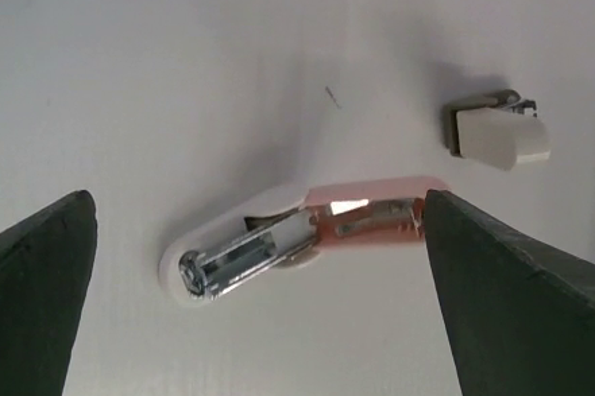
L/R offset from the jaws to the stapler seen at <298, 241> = right 0.014m
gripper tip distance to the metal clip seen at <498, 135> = 0.152m
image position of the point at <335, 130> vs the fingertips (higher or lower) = higher
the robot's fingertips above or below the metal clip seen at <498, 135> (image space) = below
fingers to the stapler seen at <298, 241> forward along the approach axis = 0.032m
